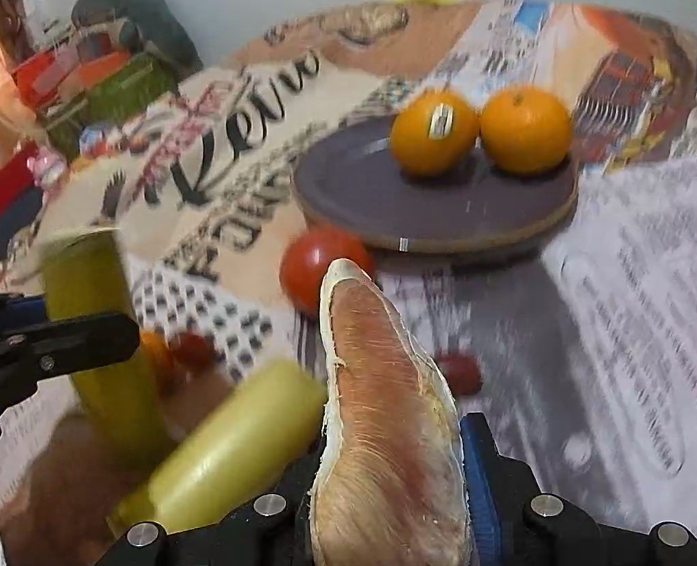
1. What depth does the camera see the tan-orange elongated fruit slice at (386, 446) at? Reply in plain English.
The photo places the tan-orange elongated fruit slice at (386, 446) at a depth of 0.086 m.
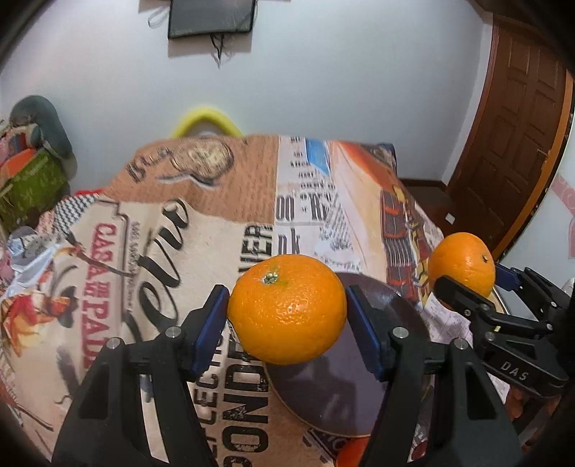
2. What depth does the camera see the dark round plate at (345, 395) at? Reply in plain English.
The photo places the dark round plate at (345, 395) at a depth of 0.164 m.
